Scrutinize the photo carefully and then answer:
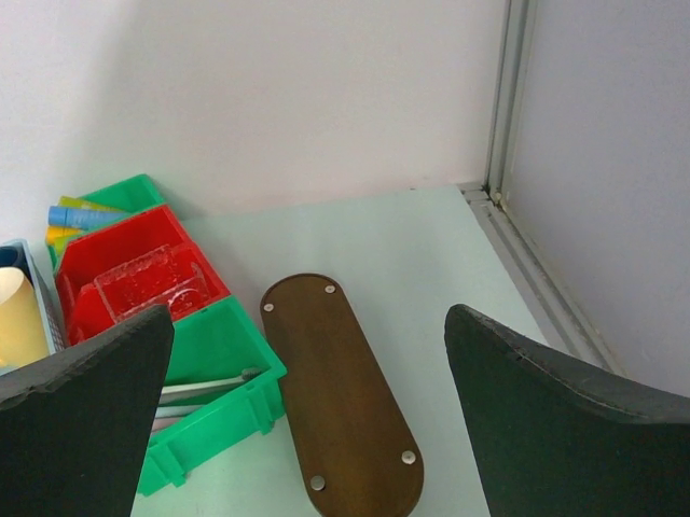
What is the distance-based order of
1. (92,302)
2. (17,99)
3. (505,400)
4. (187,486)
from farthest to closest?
(17,99), (92,302), (187,486), (505,400)

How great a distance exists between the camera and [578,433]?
3.09 inches

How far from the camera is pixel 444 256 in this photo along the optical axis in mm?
622

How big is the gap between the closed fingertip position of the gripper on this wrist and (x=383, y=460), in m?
0.28

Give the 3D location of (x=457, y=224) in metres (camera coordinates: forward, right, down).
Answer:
(0.673, 0.158, -0.048)

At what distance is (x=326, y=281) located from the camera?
56.1 centimetres

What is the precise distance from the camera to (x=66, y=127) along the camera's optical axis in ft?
2.14

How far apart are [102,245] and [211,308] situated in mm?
250

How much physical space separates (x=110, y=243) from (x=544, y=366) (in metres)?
0.63

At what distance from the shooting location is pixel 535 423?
92mm

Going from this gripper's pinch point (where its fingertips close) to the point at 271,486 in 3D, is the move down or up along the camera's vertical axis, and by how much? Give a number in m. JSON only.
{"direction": "down", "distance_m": 0.183}

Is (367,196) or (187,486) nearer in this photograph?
(187,486)

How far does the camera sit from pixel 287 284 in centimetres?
56.2

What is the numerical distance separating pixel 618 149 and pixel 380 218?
314 millimetres

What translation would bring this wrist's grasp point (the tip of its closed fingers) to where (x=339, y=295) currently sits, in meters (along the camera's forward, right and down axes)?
(0.393, 0.005, 0.025)

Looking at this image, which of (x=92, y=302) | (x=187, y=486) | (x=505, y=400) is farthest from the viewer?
(x=92, y=302)

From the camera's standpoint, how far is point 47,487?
0.08m

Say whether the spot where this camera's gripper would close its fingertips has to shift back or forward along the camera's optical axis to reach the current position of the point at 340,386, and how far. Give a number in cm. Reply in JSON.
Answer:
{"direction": "forward", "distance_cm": 29.8}

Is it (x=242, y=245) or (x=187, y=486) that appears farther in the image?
(x=242, y=245)

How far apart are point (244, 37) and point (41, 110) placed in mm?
315

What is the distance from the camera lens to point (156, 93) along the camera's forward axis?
640 millimetres

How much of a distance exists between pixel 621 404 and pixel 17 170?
0.84m

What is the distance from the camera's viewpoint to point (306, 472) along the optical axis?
38.4cm

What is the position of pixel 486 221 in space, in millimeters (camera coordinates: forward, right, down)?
(710, 209, -55)

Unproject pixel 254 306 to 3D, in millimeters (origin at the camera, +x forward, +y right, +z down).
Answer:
(576, -114, 60)

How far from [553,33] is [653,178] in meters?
0.23

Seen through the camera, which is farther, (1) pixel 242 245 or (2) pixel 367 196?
(2) pixel 367 196
